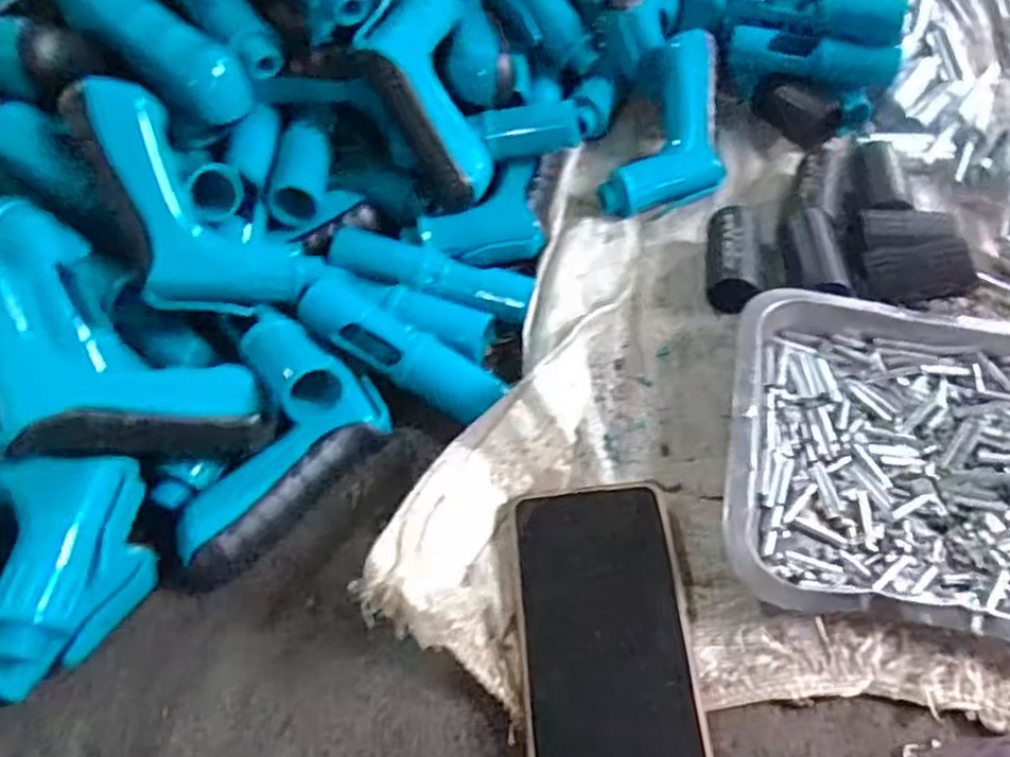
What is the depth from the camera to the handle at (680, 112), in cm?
51.1
